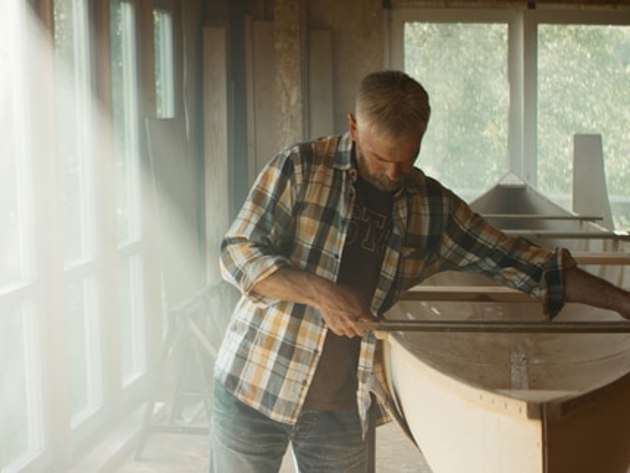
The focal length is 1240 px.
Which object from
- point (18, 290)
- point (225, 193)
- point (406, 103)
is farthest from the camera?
point (225, 193)

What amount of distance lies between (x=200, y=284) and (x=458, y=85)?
1983mm

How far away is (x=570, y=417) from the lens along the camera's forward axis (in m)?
2.49

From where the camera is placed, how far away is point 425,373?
9.17 feet

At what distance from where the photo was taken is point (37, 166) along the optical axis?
465 centimetres

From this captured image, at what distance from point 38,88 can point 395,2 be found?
3.27m

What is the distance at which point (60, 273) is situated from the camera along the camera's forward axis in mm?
4859

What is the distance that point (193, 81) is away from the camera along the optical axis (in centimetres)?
693

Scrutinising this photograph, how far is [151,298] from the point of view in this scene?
611cm

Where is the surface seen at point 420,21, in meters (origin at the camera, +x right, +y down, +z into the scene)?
(0.63, -1.29, 7.42)

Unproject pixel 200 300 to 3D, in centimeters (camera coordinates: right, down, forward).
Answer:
(-50, 28, 549)

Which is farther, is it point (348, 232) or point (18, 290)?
point (18, 290)

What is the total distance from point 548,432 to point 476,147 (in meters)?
5.23

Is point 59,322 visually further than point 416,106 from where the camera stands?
Yes

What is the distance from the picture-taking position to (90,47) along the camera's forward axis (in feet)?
16.9

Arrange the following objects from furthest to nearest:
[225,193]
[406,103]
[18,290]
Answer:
[225,193]
[18,290]
[406,103]

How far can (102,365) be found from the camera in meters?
5.50

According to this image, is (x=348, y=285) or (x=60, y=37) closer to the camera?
(x=348, y=285)

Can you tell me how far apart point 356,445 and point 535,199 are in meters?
3.61

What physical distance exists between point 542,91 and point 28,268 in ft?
12.5

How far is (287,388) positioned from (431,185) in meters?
0.58

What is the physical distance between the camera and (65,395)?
4913 millimetres

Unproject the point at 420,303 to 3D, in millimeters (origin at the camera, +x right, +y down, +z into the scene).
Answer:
(324, 205, 3795)
